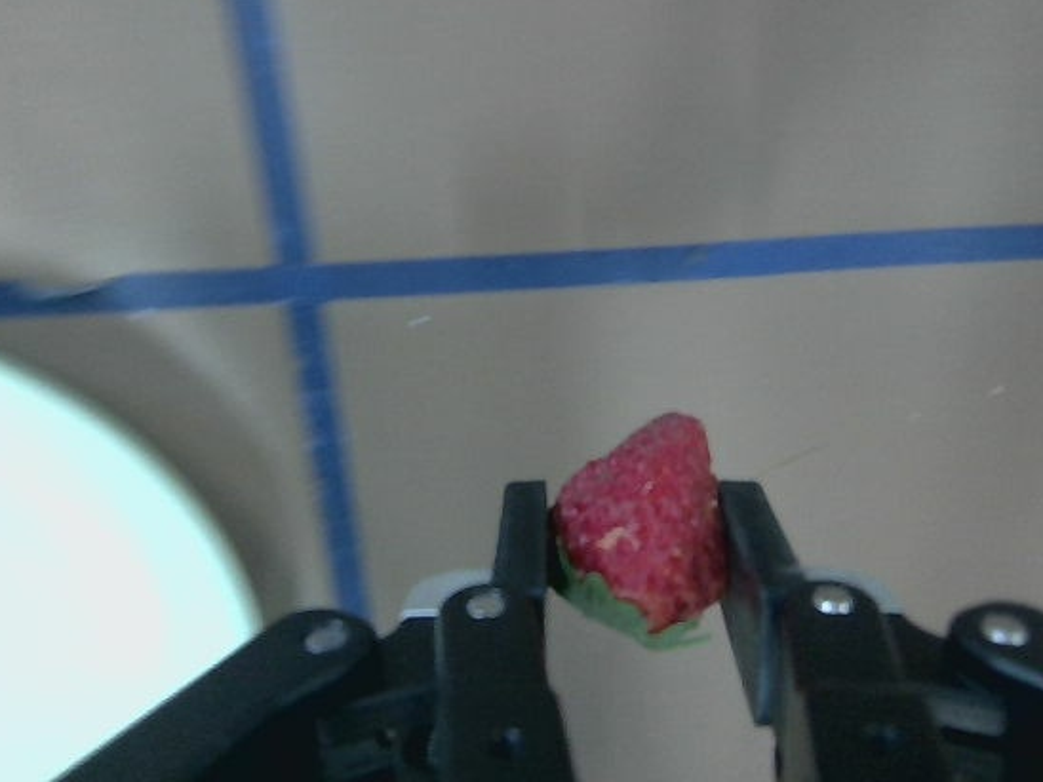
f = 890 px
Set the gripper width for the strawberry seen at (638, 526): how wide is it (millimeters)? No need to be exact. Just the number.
26
